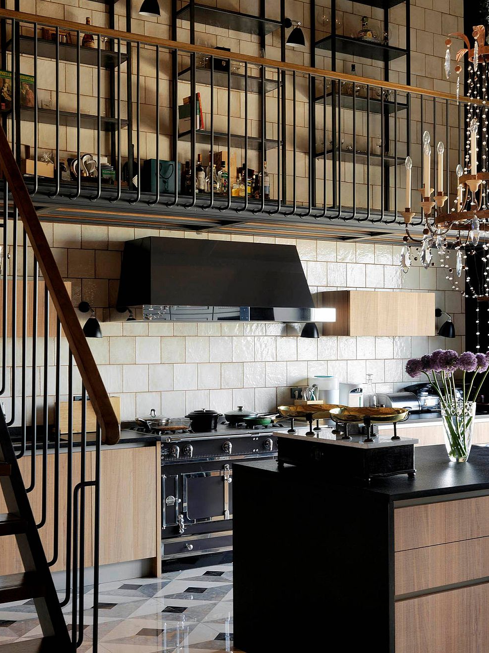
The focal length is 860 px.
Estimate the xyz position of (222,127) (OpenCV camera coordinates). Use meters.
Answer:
(-0.18, -1.66, 7.27)

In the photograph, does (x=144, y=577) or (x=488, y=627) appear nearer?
(x=488, y=627)

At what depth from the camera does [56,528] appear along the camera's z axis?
327 cm

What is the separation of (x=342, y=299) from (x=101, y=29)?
121 inches

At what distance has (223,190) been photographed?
6.85 meters

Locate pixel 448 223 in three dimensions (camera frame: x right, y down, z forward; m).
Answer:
(1.01, -0.51, 4.25)

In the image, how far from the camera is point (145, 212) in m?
5.68

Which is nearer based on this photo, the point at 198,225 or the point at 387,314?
the point at 198,225

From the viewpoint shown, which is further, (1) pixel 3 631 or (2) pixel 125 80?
(2) pixel 125 80

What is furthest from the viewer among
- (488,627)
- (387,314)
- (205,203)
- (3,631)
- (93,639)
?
(387,314)

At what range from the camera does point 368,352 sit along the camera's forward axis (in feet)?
26.1

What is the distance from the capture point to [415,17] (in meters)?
8.33

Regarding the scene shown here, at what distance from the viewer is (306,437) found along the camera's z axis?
406 centimetres

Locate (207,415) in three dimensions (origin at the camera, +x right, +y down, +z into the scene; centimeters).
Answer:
(-27, 66, 630)

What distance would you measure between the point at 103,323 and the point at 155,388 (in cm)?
67

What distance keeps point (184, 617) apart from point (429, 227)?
8.64ft

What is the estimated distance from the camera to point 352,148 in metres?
7.56

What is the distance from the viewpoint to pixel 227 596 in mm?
5407

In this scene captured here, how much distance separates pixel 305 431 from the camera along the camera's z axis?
6.78 m

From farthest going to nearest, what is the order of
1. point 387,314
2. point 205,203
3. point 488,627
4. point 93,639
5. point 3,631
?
point 387,314 → point 205,203 → point 3,631 → point 488,627 → point 93,639

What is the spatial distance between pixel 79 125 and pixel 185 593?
3.11 meters

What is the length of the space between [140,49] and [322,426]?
334 cm

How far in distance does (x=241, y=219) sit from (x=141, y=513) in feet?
7.05
